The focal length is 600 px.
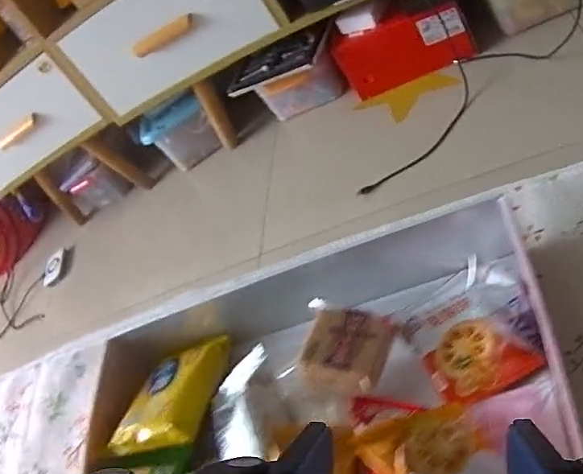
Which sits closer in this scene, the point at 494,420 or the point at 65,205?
the point at 494,420

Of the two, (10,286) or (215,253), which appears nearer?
(215,253)

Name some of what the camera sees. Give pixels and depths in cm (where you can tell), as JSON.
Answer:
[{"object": "yellow bag", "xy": [169, 396], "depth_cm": 30.3}, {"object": "black cable", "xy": [466, 90]}, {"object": "shallow white box", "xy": [338, 267], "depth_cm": 30.2}, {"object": "tan cracker pack", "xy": [342, 348], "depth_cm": 26.1}]

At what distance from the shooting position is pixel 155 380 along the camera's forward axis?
13.08 inches

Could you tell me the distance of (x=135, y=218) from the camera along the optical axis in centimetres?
121.7

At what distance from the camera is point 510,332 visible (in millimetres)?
251

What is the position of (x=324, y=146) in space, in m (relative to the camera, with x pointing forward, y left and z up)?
(1.008, -0.052, 0.152)

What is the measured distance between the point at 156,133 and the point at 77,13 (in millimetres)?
300

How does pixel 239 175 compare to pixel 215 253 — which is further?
pixel 239 175

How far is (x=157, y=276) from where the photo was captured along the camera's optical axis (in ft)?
3.430

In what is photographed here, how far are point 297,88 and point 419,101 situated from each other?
22.6 centimetres

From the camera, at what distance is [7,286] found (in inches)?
55.28

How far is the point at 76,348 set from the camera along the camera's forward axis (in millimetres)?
443

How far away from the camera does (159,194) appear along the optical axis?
4.002 feet

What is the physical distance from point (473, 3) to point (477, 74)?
0.152m

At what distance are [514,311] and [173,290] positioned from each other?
79.0cm

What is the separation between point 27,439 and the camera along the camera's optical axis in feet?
1.349

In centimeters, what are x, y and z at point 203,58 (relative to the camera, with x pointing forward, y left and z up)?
(99.2, 15.8, 30.2)
